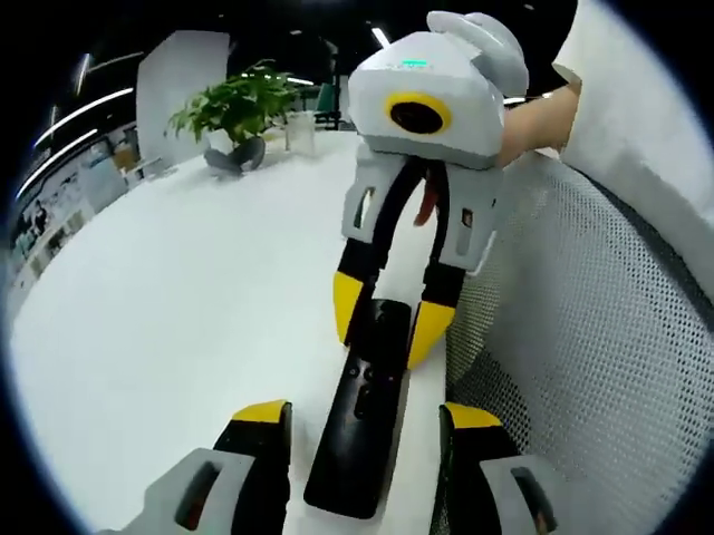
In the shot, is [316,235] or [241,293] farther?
[316,235]

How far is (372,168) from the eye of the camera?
5.50 inches

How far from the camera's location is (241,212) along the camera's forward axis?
0.324 m

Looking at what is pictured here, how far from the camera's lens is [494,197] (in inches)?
4.59

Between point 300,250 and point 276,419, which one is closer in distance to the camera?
point 276,419

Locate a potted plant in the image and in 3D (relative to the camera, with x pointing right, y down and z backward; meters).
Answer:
[240, 112], at (-0.329, -0.444, -0.411)

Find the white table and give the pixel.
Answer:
[166,323]

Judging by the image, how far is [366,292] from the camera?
0.546ft

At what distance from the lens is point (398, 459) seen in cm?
11.1

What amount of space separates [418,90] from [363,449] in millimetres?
175

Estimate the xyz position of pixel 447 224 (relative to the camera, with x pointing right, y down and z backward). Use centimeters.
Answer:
(4.7, -3.7, -13.2)

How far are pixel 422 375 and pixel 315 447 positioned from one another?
0.088 meters

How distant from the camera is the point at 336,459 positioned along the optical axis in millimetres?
102

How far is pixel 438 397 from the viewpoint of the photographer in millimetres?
143

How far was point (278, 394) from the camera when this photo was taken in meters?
0.137

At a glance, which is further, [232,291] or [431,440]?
[232,291]

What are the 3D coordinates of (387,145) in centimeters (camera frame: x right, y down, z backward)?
(1.1, -8.2, -12.0)

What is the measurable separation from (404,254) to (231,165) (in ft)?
1.522

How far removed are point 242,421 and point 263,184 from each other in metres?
0.472

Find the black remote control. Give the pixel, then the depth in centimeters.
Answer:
(363, 407), 12.8 centimeters
